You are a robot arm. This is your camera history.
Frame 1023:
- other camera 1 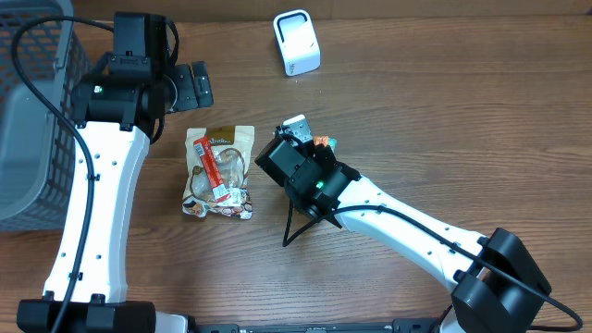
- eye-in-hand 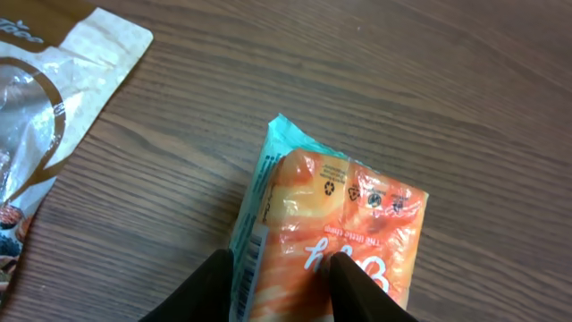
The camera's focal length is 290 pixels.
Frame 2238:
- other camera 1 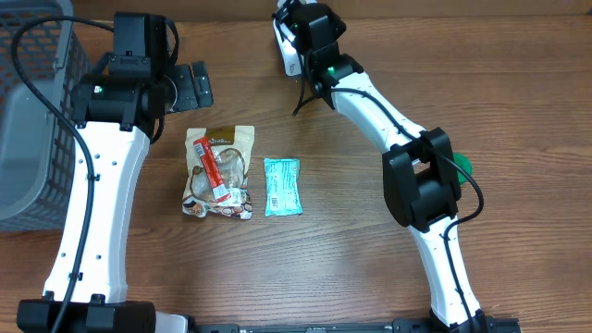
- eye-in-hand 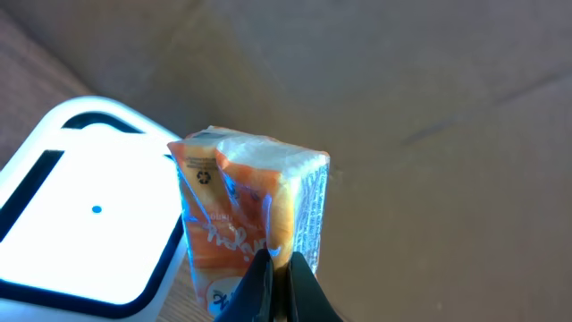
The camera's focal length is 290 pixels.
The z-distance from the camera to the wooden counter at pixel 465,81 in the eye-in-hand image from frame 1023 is 29.8cm.
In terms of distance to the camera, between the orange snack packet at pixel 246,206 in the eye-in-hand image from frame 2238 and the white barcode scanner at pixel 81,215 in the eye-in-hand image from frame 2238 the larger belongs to the white barcode scanner.
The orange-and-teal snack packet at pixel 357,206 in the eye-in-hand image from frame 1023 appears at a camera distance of 9.7cm.
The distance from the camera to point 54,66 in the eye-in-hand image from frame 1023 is 18.7cm.
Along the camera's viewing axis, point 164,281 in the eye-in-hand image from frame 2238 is 14.4cm out.
